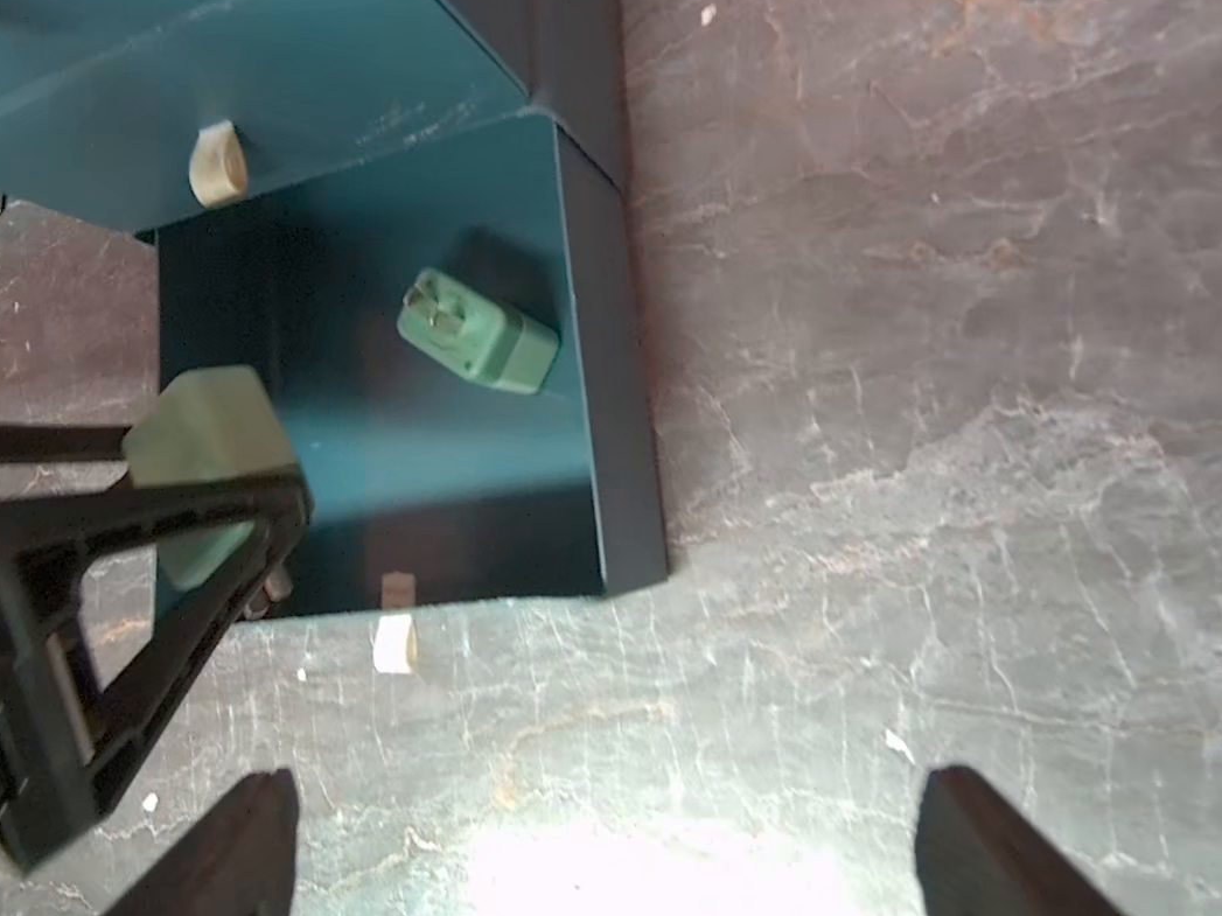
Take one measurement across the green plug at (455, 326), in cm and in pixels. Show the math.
True span ≈ 5.7 cm
Edges: (404, 300), (546, 373)
Span in pixels = sqrt((546 - 404)^2 + (373 - 300)^2) = 160 px
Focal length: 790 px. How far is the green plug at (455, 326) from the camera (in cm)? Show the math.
Distance from the camera = focal length * true span / span in pixels = 790 * 5.7 / 160 = 28.1 cm
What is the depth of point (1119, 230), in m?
0.236
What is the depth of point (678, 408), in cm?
28.4
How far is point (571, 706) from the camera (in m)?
0.282
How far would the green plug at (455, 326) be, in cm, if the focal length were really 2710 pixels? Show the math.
Distance from the camera = focal length * true span / span in pixels = 2710 * 5.7 / 160 = 96.5 cm
